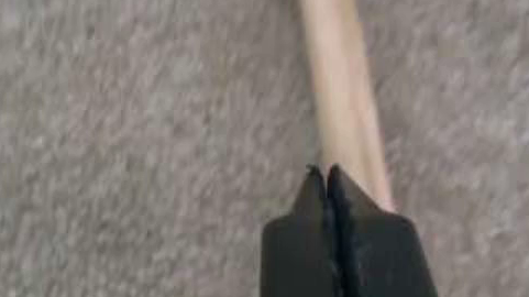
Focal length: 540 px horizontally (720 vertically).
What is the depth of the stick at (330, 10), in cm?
14.5
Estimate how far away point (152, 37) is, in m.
0.157
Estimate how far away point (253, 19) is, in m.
0.160
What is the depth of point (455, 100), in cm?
16.2
